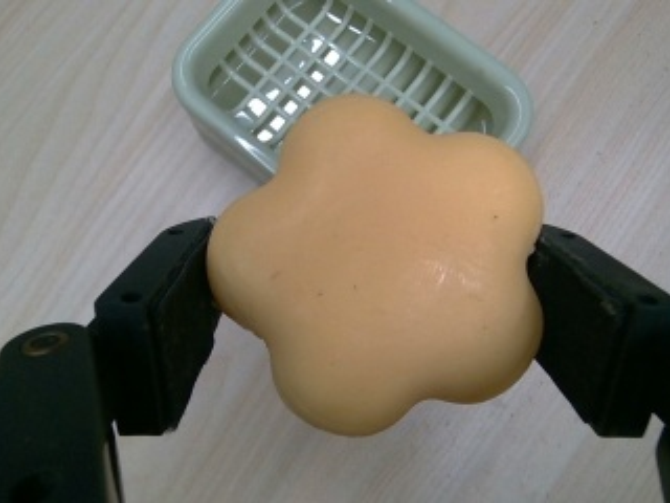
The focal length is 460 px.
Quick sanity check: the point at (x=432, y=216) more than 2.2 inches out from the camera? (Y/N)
Y
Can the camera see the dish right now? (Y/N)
Y
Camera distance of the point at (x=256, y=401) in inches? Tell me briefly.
It's roughly 7.1 inches from the lens.
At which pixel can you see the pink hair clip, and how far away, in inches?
I don't see any pink hair clip in this image.
